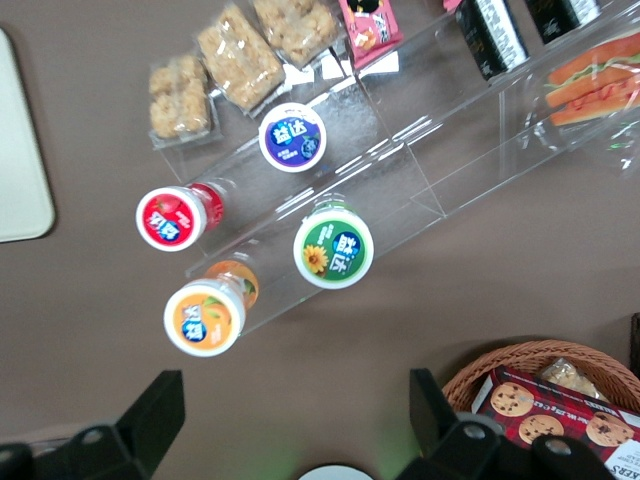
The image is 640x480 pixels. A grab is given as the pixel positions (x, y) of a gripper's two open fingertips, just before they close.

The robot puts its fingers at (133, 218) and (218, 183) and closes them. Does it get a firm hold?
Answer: Yes

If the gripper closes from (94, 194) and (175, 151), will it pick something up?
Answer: No

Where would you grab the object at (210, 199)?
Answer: [[157, 253], [200, 171]]

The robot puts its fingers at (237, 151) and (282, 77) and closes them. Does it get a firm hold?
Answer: No

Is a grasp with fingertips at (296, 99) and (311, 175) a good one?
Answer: Yes

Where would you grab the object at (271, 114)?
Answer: [[272, 175], [319, 103]]

